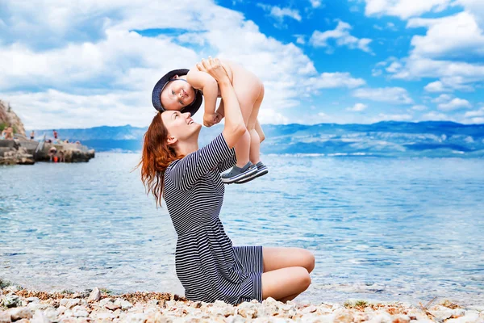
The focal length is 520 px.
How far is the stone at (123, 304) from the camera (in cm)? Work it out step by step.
Opposite edges: (115, 299), (130, 308)
Physical size ~ 10.1 cm
Apparent size = sqrt((130 - 115)**2 + (308 - 299)**2) = 17 px
Depth = focal length * physical size / apparent size = 520 * 10.1 / 17 = 308.9 cm
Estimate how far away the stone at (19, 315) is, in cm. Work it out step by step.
Opposite edges: (10, 315), (31, 311)
Physical size ~ 10.3 cm
Apparent size = sqrt((31 - 10)**2 + (315 - 311)**2) = 21 px
Depth = focal length * physical size / apparent size = 520 * 10.3 / 21 = 255.0 cm
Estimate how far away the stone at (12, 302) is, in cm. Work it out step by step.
Opposite edges: (2, 301), (20, 301)
Physical size ~ 10.7 cm
Apparent size = 20 - 2 = 18 px
Depth = focal length * physical size / apparent size = 520 * 10.7 / 18 = 309.1 cm
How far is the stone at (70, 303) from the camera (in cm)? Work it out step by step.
Opposite edges: (59, 303), (81, 302)
Physical size ~ 12.6 cm
Apparent size = sqrt((81 - 59)**2 + (303 - 302)**2) = 22 px
Depth = focal length * physical size / apparent size = 520 * 12.6 / 22 = 297.8 cm
